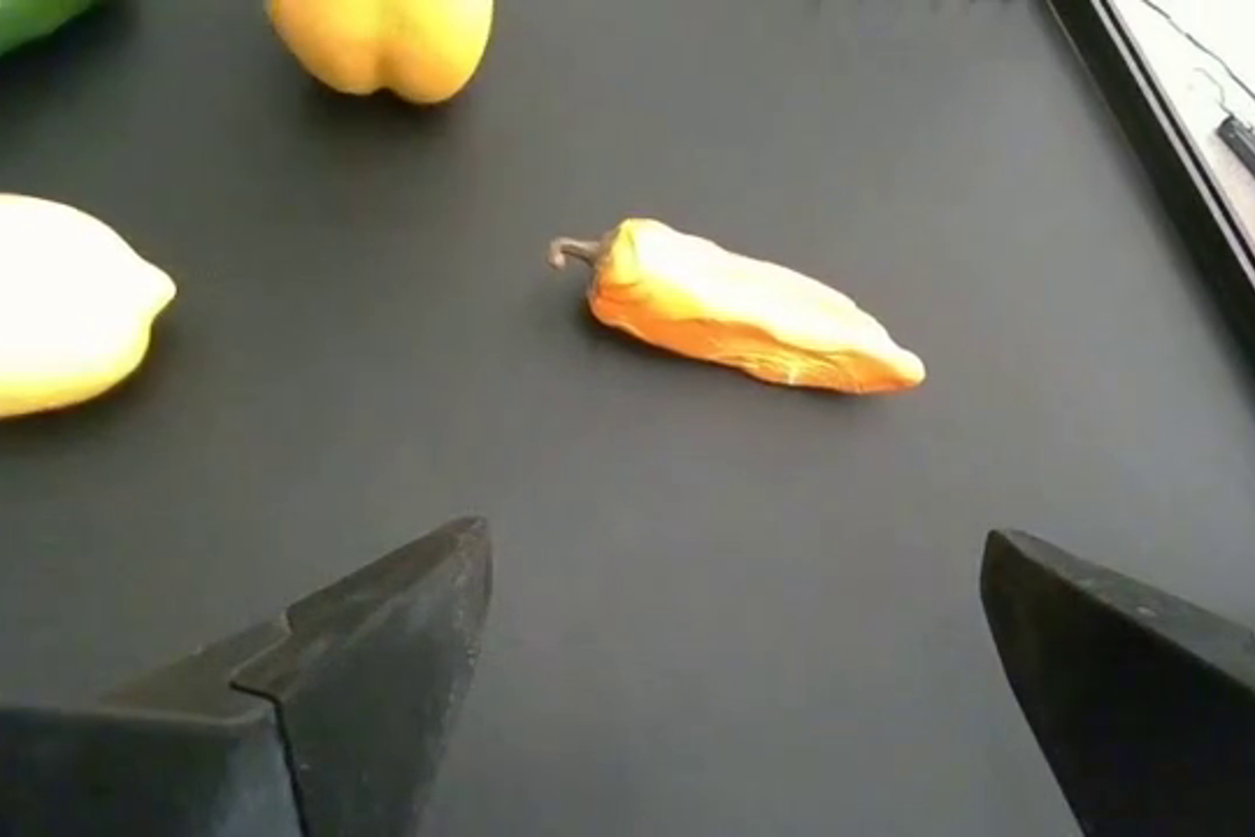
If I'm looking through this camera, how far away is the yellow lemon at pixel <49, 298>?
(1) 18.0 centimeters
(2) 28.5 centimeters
1
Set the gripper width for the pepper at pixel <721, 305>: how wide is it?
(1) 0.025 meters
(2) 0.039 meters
2
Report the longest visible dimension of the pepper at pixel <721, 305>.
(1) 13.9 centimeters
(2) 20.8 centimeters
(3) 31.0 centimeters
1
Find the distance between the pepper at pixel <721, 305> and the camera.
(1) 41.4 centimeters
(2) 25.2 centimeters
2
